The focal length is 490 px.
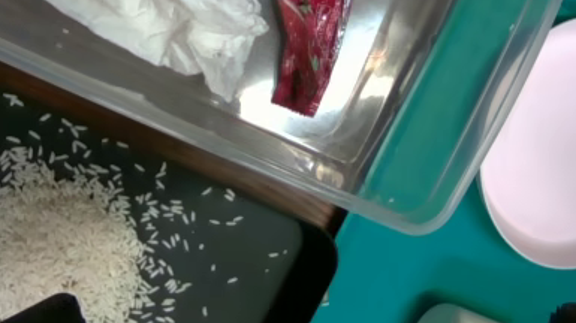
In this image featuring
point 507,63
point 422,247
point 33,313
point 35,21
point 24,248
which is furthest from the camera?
point 422,247

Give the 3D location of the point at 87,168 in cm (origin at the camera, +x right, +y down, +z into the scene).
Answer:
(-11.4, 0.4, 28.4)

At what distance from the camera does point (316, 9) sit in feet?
0.844

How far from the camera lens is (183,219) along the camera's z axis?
303 mm

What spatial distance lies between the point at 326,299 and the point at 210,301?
0.079 m

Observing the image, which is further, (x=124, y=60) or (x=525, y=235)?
(x=525, y=235)

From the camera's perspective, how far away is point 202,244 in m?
0.309

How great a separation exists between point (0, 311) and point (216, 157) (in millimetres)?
150

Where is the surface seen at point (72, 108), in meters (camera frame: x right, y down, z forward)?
(-0.120, -0.030, 0.278)

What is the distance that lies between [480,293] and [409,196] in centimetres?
10.8

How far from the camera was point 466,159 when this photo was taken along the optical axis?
0.227 metres

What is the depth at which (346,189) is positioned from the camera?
318 mm

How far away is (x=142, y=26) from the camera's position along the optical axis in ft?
0.826

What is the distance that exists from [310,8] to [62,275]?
0.209 metres

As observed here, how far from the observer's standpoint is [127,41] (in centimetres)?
25.5

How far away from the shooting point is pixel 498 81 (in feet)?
0.739

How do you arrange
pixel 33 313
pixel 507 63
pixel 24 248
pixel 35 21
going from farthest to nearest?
pixel 24 248 → pixel 35 21 → pixel 507 63 → pixel 33 313

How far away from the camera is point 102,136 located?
11.13 inches

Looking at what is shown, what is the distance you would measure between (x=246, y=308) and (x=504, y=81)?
0.213 metres

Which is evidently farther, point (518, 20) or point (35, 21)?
point (35, 21)

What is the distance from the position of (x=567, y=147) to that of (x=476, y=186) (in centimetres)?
8.3

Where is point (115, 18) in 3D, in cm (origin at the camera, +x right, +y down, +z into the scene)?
(-8.6, -7.2, 24.9)

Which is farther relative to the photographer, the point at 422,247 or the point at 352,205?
the point at 422,247
